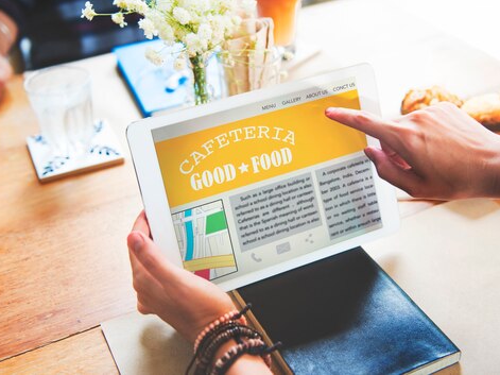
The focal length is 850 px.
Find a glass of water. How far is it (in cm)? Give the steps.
Position in the image: (63, 108)
Endpoints: (52, 67), (74, 155)
Apparent size = √((74 - 52)² + (155 - 67)²) = 91 px
Physical size ≈ 9.8 cm
Distance = focal length × physical size / apparent size = 850 × 9.8 / 91 = 91.5 cm
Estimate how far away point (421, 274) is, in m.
0.773
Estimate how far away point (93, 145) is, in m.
0.941
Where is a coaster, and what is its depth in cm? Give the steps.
Position in the image: (80, 164)
Endpoints: (32, 163), (120, 147)
Apparent size = √((120 - 32)² + (163 - 147)²) = 89 px
Physical size ≈ 9.8 cm
Distance = focal length × physical size / apparent size = 850 × 9.8 / 89 = 93.6 cm
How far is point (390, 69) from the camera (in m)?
1.050
